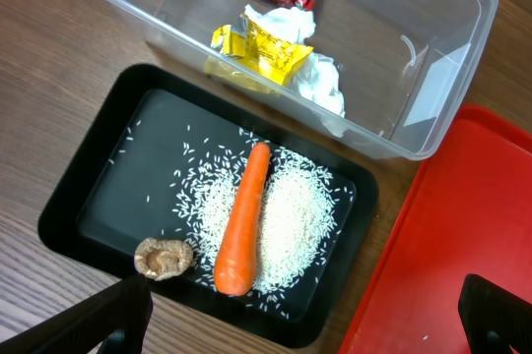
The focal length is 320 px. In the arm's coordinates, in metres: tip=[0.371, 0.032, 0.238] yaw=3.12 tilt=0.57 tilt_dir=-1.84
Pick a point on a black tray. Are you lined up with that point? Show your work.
Black tray: at (100, 216)
Going straight down, the gripper lands at: (269, 231)
Error right in the picture ≈ -0.167 m
Error up in the picture ≈ 0.013 m
Picture right, in the arm's axes = (cos(yaw), sin(yaw)) = (cos(3.12), sin(3.12)) = (-1.000, 0.022)
Picture up, in the arm's axes = (-sin(yaw), cos(yaw)) = (-0.022, -1.000)
Move = error right × picture right + error up × picture up = -0.167 × (-1.000, 0.022) + 0.013 × (-0.022, -1.000) = (0.167, -0.017) m
Target = tip + move = (0.371, 0.032) + (0.167, -0.017) = (0.538, 0.015) m
Distance to move = √(0.167² + (-0.017)²) = 0.168 m
Lined up (within 0.02 m)? 0.168 ≥ 0.02, so no
